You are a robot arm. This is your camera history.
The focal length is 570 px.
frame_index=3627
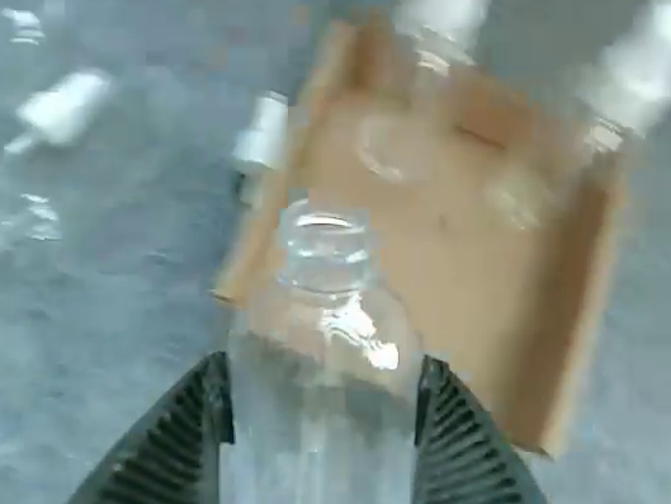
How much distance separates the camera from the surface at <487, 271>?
29.4 centimetres.
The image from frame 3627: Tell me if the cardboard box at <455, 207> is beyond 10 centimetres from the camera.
Yep.
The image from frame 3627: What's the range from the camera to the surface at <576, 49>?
34.1 centimetres.
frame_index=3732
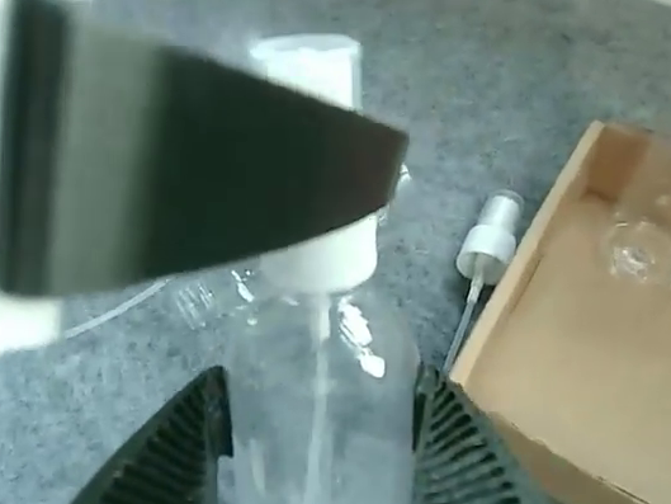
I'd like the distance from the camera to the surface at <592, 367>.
22.3 centimetres.
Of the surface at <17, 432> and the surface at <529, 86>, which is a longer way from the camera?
The surface at <529, 86>.
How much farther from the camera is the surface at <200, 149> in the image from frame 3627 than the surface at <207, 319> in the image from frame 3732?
5.3 centimetres.
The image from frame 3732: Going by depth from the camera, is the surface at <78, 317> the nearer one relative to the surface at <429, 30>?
Yep.
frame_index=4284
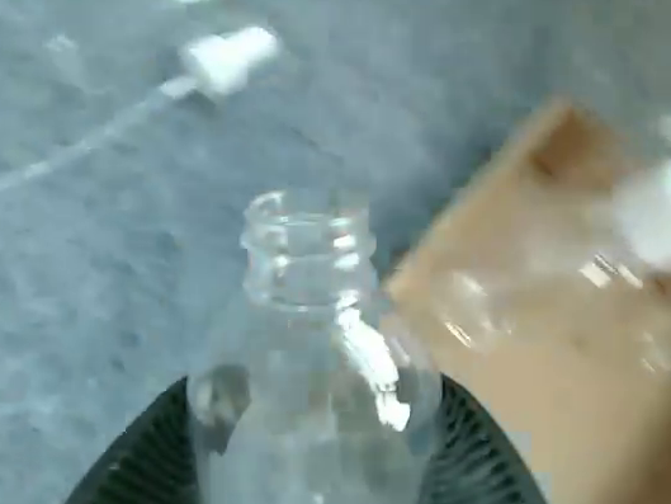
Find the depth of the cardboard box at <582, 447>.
25.1 centimetres.
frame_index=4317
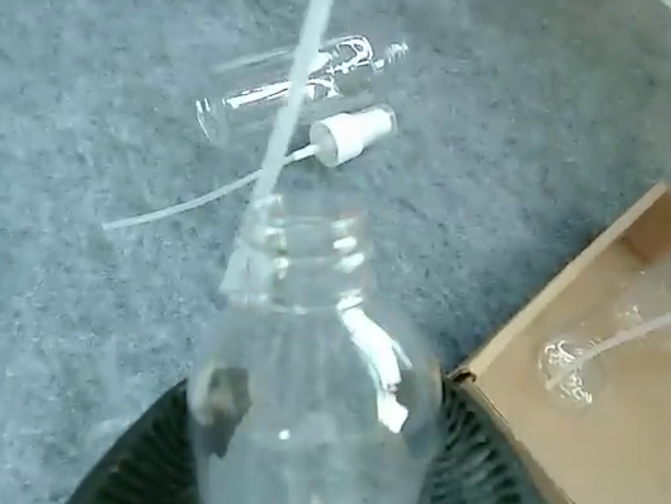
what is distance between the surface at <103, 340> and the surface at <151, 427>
13.7 centimetres.
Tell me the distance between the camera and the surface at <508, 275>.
27.5 centimetres.
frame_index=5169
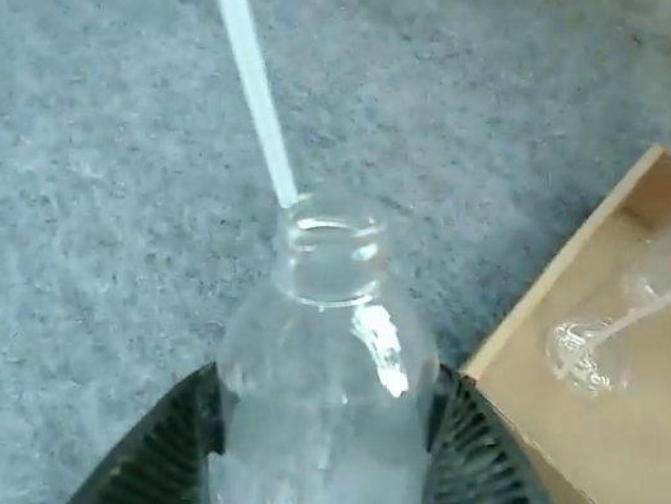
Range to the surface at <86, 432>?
20.1 centimetres.
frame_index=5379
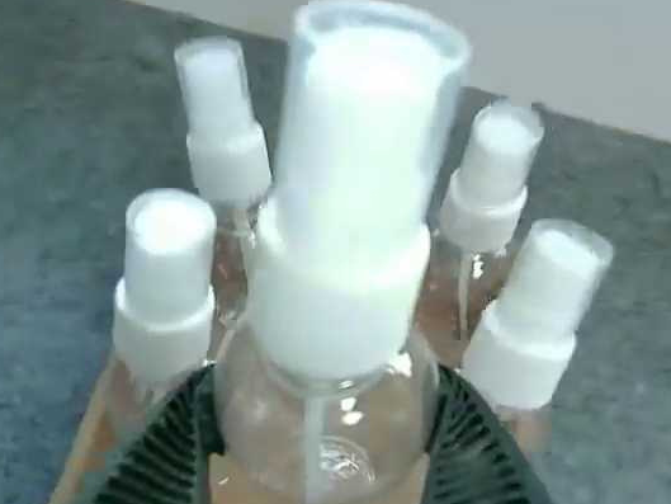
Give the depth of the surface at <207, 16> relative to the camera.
39.8 centimetres.
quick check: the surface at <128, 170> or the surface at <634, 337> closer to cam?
The surface at <634, 337>.
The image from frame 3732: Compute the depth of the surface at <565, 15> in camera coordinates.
37.8 centimetres.
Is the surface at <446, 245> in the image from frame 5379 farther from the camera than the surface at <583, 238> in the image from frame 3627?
Nope.
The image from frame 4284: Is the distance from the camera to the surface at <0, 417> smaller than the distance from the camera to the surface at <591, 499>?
Yep.
